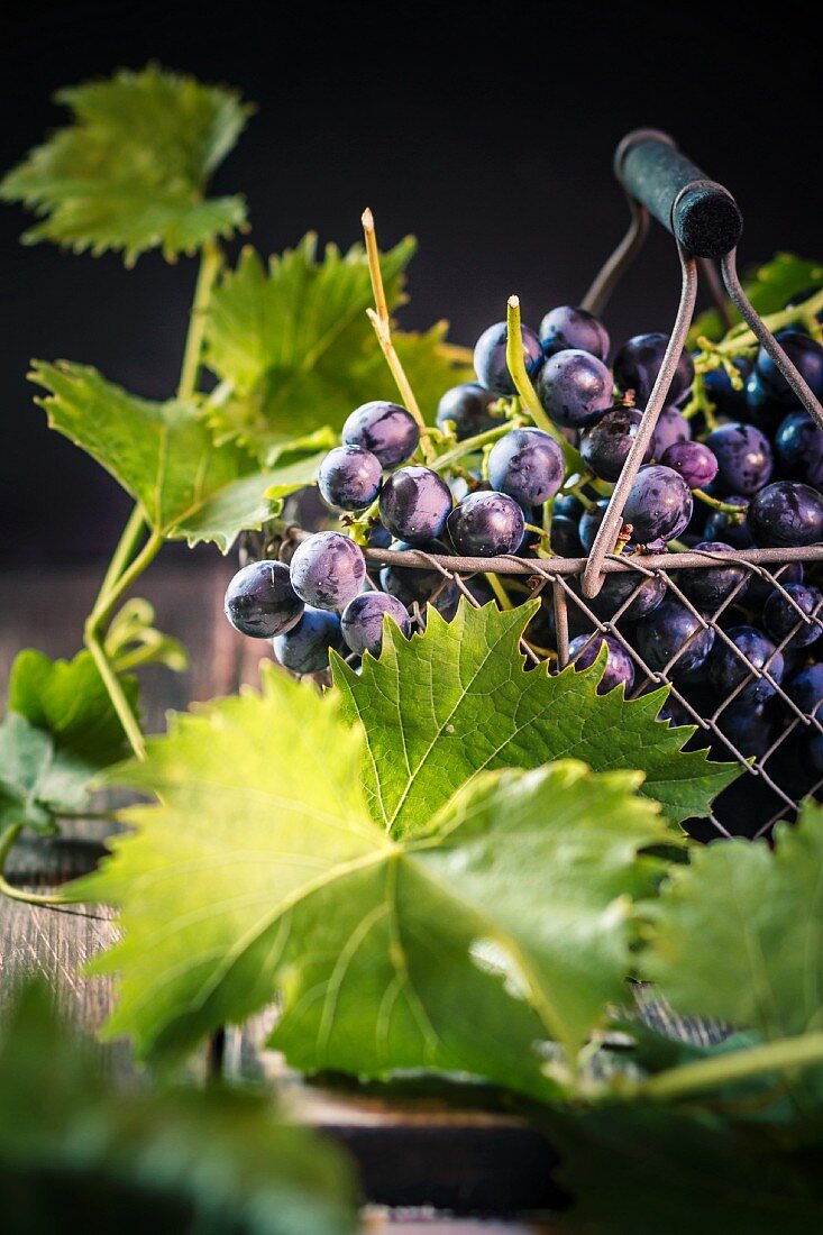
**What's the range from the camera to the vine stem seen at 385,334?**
About 47.1 cm

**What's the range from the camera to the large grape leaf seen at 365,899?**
About 38.7 cm

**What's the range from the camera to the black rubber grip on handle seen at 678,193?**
About 46.1 cm

